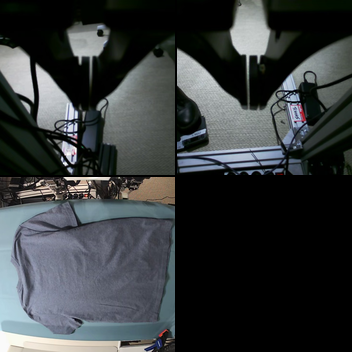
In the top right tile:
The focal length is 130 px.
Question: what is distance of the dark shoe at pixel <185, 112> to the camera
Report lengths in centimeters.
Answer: 50.6 centimeters

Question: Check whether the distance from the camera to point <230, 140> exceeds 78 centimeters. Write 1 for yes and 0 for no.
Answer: 0

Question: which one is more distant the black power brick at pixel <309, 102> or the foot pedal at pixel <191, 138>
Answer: the black power brick

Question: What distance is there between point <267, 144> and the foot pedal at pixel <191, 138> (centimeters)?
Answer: 30.3 centimeters

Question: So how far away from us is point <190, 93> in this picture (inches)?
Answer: 25.6 inches

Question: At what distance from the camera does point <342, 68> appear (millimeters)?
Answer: 905 millimeters

